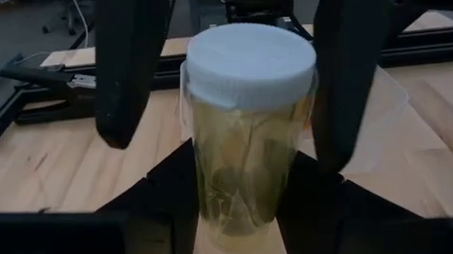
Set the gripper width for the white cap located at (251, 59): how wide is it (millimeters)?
I'd say 26 mm.

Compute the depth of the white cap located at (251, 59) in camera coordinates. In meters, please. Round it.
Looks like 0.06 m.

